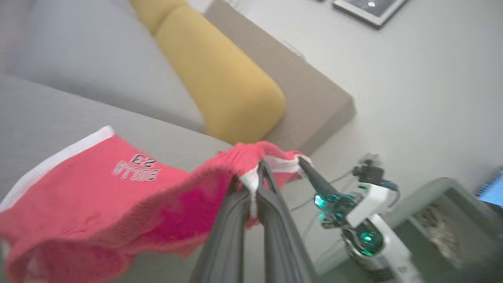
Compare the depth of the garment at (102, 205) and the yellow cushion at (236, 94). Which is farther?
The yellow cushion.

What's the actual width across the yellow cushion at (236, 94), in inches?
13.3 in.

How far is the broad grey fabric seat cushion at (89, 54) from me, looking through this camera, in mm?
601 mm.

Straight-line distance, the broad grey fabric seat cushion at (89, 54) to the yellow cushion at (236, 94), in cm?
53.1 cm.

